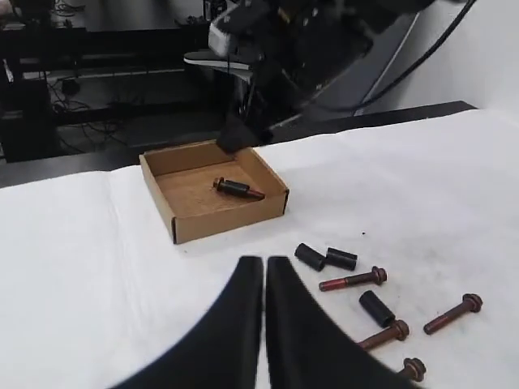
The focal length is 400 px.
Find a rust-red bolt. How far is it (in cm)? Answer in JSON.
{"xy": [377, 275], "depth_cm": 43.2}
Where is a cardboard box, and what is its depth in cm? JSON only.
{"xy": [181, 173], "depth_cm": 59.1}
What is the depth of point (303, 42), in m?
0.358
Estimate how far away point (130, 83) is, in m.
2.635
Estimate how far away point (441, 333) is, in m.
0.392
